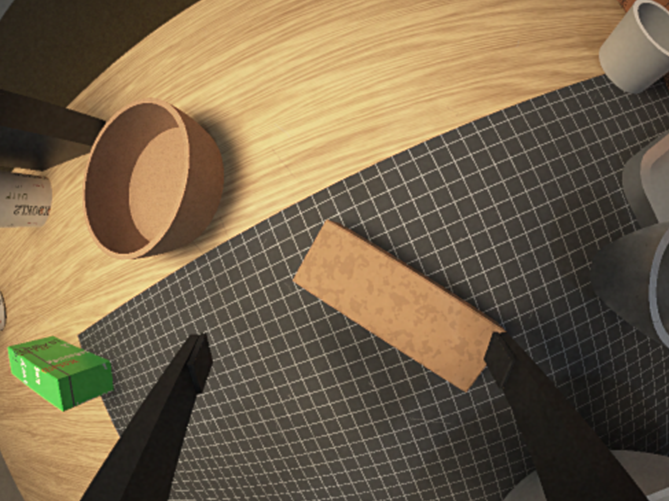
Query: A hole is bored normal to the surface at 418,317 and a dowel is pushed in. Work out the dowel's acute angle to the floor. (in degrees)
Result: 90
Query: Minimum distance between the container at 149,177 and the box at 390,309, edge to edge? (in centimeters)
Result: 6.0
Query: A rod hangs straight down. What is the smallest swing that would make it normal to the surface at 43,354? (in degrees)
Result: 90
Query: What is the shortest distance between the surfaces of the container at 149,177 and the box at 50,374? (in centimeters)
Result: 9.3
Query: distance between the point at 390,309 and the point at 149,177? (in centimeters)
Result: 16.5
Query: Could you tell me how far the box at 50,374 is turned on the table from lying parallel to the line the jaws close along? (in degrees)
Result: 5
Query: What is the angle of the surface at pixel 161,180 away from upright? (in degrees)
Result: 90
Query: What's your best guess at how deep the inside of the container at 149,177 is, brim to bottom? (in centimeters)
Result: 3.4
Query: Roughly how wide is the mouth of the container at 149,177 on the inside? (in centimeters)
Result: 8.1
